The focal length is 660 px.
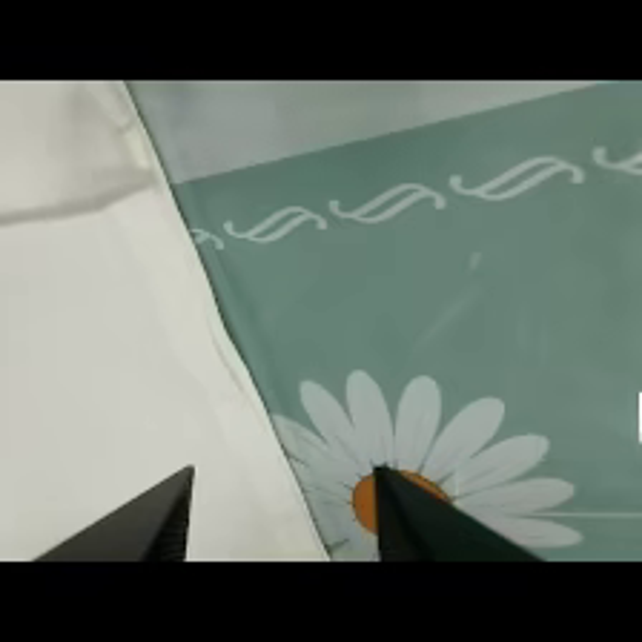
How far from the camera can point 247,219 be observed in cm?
21.2

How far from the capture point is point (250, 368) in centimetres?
24.3

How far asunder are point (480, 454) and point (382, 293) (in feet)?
0.223

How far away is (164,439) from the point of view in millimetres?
275

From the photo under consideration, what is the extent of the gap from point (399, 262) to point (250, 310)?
0.056 meters

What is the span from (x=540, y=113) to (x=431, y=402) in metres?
0.097

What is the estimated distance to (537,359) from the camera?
20.5 cm

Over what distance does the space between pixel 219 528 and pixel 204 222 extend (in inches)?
5.61

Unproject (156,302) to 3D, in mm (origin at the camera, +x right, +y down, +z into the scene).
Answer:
(-45, -20, 239)

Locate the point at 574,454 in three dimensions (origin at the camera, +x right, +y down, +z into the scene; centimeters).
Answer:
(9.8, 3.2, 21.7)

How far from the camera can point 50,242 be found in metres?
0.241

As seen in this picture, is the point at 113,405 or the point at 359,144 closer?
the point at 359,144

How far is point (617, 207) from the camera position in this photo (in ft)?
0.579

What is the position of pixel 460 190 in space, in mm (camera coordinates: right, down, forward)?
(51, -47, 187)

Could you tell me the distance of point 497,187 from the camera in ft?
0.601

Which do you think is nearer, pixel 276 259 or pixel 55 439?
pixel 276 259

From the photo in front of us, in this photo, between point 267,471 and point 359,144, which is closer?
point 359,144

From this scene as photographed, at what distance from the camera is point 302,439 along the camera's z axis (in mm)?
253

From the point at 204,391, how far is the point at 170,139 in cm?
9.5

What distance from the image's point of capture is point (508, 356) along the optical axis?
8.18 inches

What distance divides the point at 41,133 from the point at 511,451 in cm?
19.0
